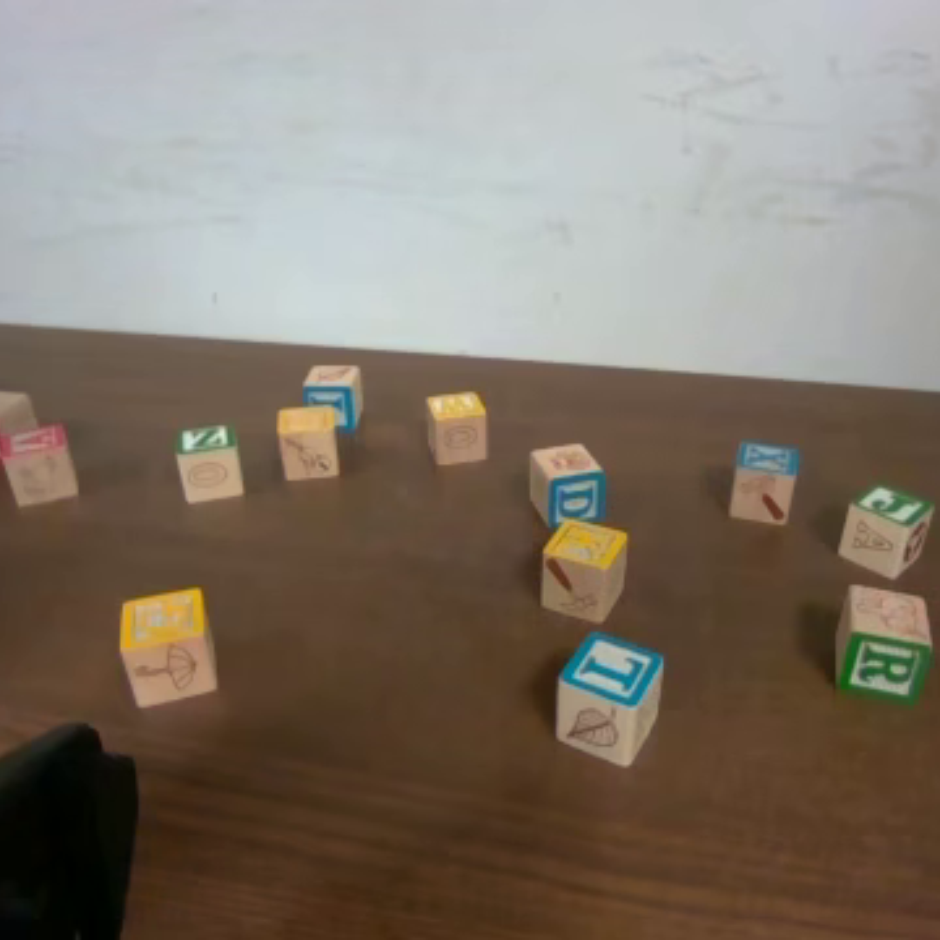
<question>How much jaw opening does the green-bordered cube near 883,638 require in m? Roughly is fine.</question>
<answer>0.04</answer>
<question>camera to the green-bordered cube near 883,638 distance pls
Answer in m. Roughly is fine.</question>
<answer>0.33</answer>
